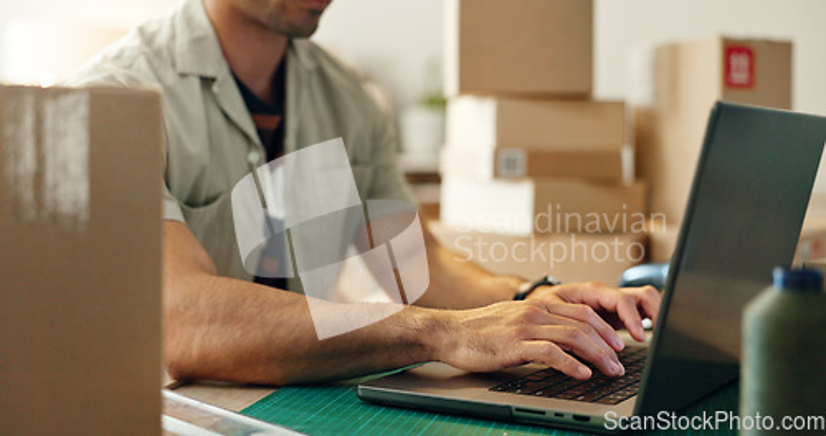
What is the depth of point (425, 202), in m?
3.313
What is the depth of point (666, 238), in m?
1.902
